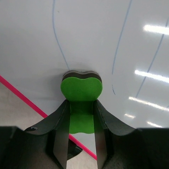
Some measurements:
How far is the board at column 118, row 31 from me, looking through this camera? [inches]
4.8 in
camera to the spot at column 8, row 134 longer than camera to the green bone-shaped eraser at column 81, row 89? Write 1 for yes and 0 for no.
0
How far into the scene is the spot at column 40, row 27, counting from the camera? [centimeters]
11.6 cm
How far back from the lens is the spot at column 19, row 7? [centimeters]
10.8 cm
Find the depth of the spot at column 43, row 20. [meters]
0.114 m
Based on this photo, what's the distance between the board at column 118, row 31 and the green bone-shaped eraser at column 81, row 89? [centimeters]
6.1 cm
